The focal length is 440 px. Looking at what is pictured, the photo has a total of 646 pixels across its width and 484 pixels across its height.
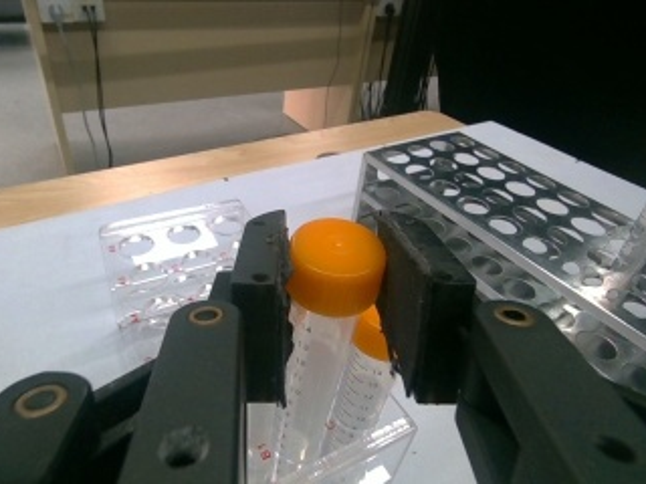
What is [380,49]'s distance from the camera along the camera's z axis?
175.0 centimetres

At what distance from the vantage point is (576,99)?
1.127 metres

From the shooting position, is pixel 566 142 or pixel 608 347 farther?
pixel 566 142

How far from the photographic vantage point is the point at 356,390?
125 mm

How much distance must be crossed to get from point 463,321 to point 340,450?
0.071 metres

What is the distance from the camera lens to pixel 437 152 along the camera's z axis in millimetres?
330

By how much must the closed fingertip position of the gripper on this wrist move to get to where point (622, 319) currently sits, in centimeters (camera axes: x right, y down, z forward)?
(13.3, 2.8, 9.4)

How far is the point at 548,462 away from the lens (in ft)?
0.168

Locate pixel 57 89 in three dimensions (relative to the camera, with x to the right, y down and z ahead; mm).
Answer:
(-812, -467, 1262)

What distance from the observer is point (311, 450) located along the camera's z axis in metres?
0.130

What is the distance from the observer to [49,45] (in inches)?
46.87

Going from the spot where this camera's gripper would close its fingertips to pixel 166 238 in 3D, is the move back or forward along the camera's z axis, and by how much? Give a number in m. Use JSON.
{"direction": "forward", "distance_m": 0.103}

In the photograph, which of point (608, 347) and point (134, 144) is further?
point (134, 144)

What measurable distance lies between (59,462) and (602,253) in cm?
27.0

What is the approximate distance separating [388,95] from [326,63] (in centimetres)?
30.6

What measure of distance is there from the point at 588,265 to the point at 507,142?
1.170ft

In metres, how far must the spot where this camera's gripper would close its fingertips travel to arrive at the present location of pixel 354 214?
0.237

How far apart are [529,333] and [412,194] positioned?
23.8 cm

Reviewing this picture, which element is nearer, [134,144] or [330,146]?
[330,146]

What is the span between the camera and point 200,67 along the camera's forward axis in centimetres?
144.9

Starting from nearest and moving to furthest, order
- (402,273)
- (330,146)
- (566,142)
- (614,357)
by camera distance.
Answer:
(402,273) < (614,357) < (330,146) < (566,142)

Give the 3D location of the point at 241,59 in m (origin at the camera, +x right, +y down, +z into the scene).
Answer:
(-0.288, -0.639, 1.506)

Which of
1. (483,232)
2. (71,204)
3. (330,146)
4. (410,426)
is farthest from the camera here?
(330,146)

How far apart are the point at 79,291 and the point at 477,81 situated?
1.363 meters

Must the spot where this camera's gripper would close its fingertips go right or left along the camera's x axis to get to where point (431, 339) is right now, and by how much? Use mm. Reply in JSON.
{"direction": "right", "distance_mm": 19}

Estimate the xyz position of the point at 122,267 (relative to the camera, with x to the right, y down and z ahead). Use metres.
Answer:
(-0.094, 0.012, 0.196)

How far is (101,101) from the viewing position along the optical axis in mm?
1335
